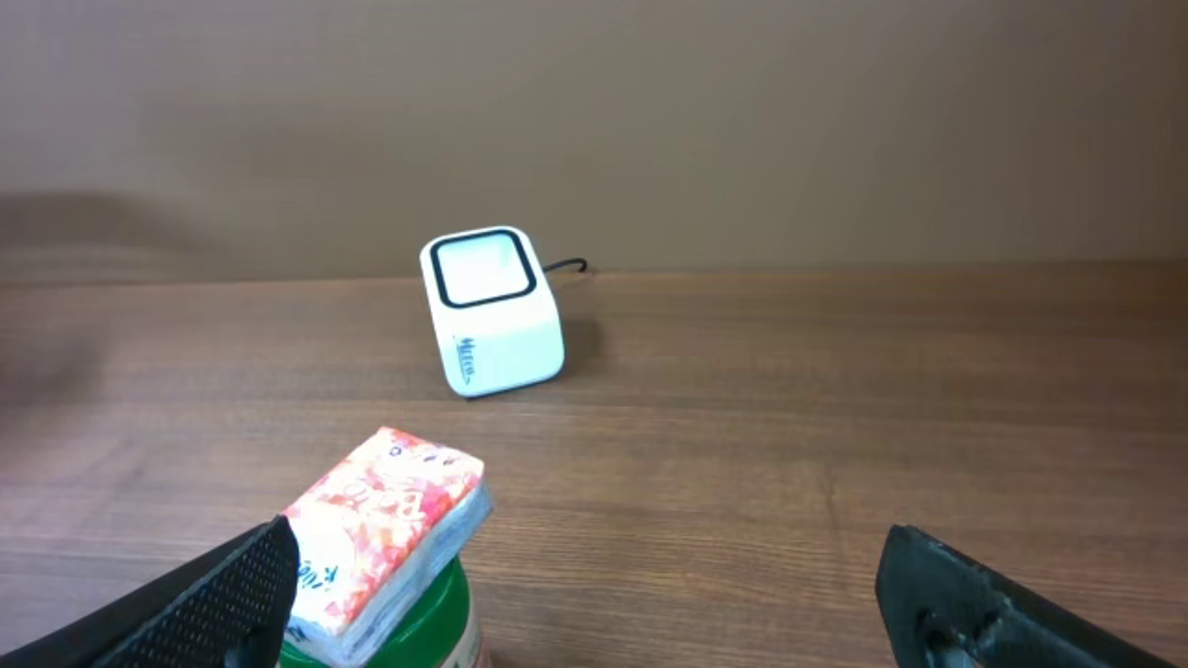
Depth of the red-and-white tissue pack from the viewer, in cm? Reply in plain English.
Relative to the camera, the red-and-white tissue pack sits at a depth of 18.6 centimeters.
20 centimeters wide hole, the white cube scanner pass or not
yes
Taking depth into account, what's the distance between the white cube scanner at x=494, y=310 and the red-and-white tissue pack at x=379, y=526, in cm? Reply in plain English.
Straight-line distance, the white cube scanner to the red-and-white tissue pack: 25.5 centimeters.
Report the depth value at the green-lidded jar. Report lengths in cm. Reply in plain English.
The depth of the green-lidded jar is 18.8 centimeters.
